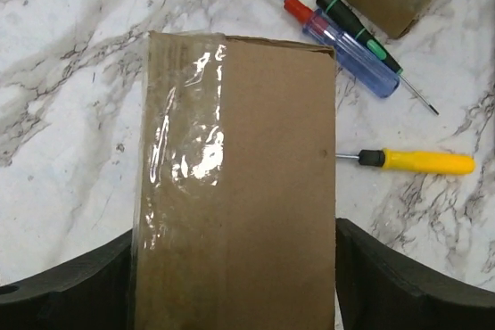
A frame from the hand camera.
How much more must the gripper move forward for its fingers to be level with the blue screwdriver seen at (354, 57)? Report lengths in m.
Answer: 0.191 metres
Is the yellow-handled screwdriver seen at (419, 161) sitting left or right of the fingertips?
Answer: right
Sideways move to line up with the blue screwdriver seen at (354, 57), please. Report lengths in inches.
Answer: 3.3 inches to the right
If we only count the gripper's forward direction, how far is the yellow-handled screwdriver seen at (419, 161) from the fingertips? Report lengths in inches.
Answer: 4.6 inches
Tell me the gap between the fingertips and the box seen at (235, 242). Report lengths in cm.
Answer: 5.2 centimetres
